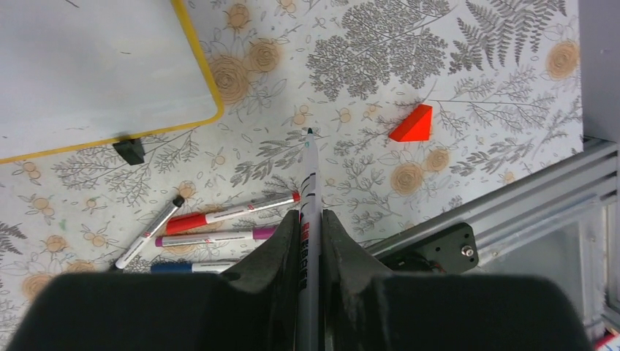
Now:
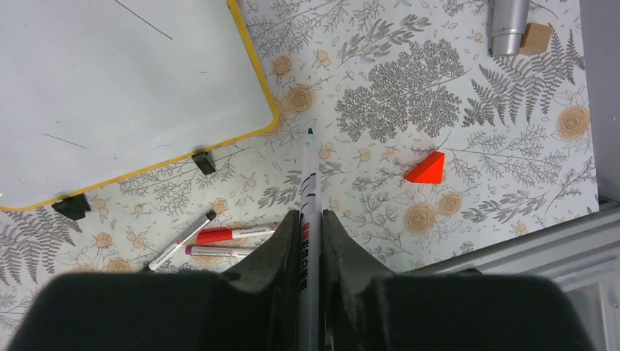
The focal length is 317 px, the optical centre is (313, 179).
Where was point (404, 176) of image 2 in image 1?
[389, 135]
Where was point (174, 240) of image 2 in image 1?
[140, 234]
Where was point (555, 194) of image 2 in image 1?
[542, 139]
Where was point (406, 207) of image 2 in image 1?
[393, 168]
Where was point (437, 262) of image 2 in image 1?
[426, 221]
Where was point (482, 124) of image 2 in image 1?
[469, 69]
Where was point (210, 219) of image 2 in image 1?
[179, 206]
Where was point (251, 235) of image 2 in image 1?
[227, 217]
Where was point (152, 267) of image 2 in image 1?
[120, 265]
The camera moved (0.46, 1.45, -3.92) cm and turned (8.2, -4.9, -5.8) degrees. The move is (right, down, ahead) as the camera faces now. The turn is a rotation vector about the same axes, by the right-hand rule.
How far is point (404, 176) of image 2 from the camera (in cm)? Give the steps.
Same point in image 1: (389, 135)
Lens distortion: small
Without the rotation = (389, 135) rotated by (-8.2, 4.9, 5.8) degrees = (419, 189)
Parallax in x = 419 − 404 = 15 px
Pixels from centre = 419 − 313 = 106 px
Depth = (focal length × move right − pixels from centre × move ahead) / parallax = (317 × 0.46 − 106 × (-3.92)) / 15 = (145.82 − (-415.52)) / 15 = 561.34 / 15 = 37.4 cm
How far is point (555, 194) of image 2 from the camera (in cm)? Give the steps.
Same point in image 1: (542, 139)
Lens distortion: small
Without the rotation = (542, 139) rotated by (-8.2, 4.9, 5.8) degrees = (586, 210)
Parallax in x = 586 − 555 = 31 px
Pixels from centre = 586 − 313 = 273 px
Depth = (focal length × move right − pixels from centre × move ahead) / parallax = (317 × 0.46 − 273 × (-3.92)) / 31 = (145.82 − (-1070.16)) / 31 = 1215.98 / 31 = 39.2 cm
